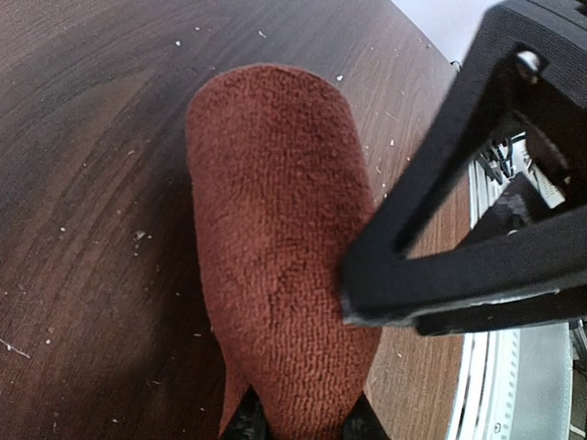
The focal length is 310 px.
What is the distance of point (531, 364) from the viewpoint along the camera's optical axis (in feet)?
0.91

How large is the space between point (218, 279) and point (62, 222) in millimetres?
69

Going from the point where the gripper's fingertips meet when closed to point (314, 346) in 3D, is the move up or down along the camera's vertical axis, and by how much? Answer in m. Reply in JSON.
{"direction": "up", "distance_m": 0.027}

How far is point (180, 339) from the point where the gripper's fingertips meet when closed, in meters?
0.05

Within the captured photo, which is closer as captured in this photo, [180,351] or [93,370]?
[93,370]

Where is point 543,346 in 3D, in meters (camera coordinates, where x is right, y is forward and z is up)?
(0.339, 0.320, -0.163)

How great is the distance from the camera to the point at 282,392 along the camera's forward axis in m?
0.06

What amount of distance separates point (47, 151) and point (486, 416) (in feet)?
1.10

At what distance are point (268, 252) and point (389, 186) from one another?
15.5 cm

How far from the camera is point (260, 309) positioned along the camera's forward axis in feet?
0.22

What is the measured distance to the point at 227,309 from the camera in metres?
0.07

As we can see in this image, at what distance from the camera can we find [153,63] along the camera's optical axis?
0.13m

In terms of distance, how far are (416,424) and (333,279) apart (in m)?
0.15

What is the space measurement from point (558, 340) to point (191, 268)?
1.877 feet

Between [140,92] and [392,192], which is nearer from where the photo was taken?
[392,192]

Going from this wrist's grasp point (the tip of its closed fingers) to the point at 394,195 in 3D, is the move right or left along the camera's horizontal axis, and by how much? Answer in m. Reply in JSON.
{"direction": "right", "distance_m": 0.018}

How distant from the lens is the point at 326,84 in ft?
0.26

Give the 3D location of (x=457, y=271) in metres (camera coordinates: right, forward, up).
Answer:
(0.027, 0.049, -0.007)

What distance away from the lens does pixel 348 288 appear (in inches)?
2.48

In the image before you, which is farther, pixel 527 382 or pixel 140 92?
pixel 527 382

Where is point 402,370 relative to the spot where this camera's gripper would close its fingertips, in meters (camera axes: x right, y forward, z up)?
(0.057, 0.065, -0.028)

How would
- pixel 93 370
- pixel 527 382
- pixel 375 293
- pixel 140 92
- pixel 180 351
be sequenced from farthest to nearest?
pixel 527 382
pixel 140 92
pixel 180 351
pixel 93 370
pixel 375 293

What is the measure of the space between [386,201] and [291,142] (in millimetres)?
27

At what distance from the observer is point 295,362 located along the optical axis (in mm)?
64

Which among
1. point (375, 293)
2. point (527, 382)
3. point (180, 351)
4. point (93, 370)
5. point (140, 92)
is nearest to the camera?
point (375, 293)

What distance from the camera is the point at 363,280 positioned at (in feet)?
0.20

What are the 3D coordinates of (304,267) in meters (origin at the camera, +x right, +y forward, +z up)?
(0.001, 0.068, -0.008)
